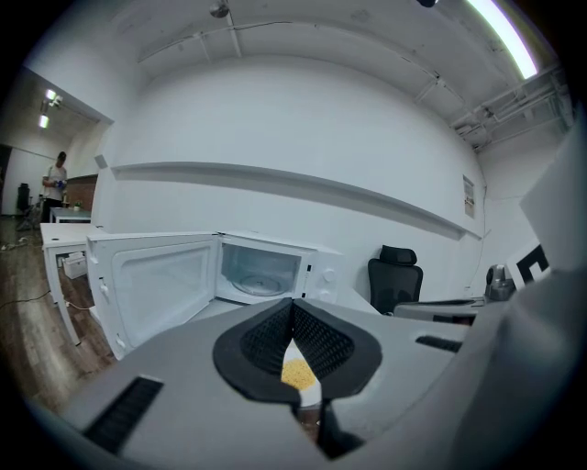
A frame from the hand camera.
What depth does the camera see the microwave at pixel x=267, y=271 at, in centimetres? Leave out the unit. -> 72.8
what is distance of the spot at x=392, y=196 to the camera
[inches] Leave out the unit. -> 40.9
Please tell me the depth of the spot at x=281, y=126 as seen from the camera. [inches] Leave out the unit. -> 38.4
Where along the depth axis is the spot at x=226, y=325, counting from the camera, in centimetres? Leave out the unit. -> 6.5
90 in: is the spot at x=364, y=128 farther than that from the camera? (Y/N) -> N
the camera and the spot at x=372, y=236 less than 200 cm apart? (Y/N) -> Y
